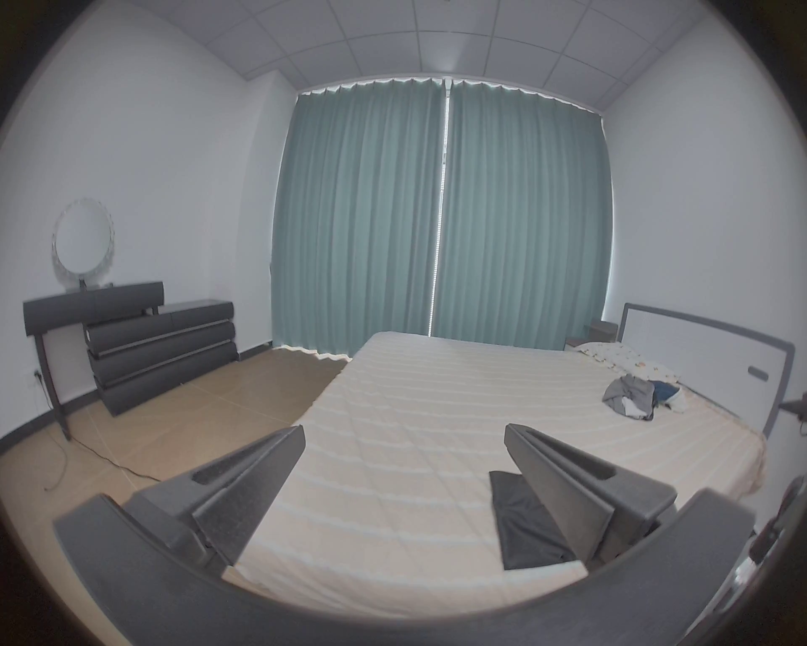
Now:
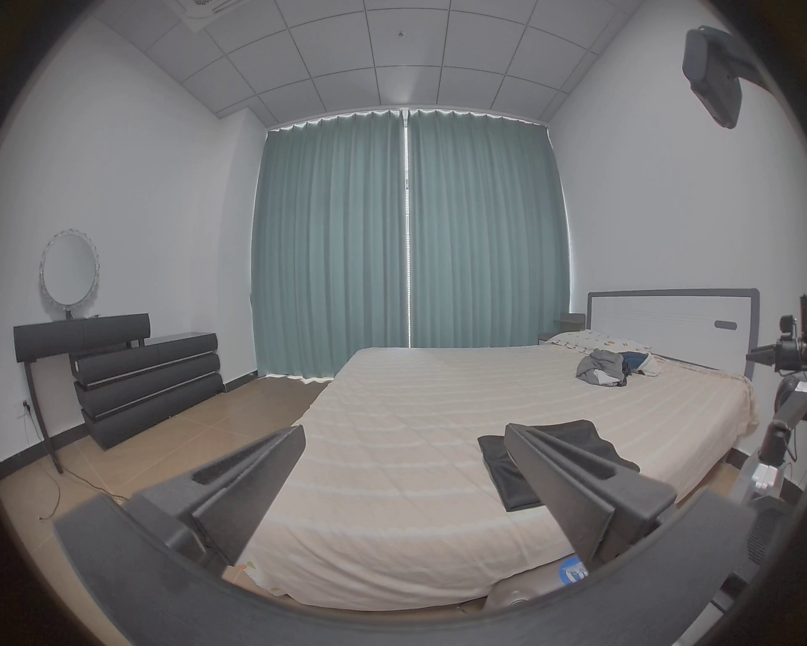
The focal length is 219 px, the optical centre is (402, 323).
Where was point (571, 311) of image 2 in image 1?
[604, 318]
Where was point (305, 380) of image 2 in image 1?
[319, 355]
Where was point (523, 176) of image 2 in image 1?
[571, 164]
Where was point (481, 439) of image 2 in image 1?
[492, 474]
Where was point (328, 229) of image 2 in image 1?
[355, 200]
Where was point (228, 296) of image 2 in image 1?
[248, 265]
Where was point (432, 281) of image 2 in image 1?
[461, 266]
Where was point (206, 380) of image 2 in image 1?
[220, 348]
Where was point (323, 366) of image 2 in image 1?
[338, 343]
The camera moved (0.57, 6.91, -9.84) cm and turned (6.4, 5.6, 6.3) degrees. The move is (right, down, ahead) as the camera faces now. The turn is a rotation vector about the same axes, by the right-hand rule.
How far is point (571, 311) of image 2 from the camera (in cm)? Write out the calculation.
Match in image 1: (604, 318)
Lens distortion: too large to triangulate
Depth by eye ≈ 190.0 cm
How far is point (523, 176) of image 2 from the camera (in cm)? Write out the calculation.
Match in image 1: (571, 164)
Lens distortion: too large to triangulate
Depth by eye ≈ 181.9 cm
